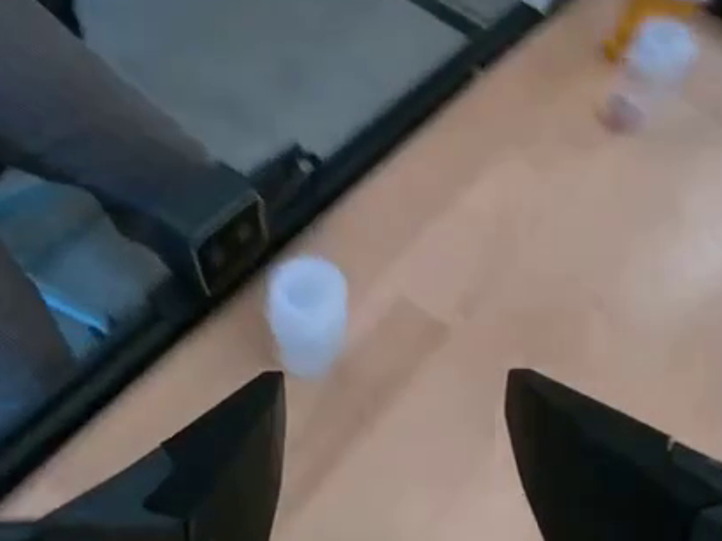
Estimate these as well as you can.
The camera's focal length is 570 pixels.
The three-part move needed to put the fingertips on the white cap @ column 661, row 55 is 172 mm right, 74 mm up and 267 mm forward.
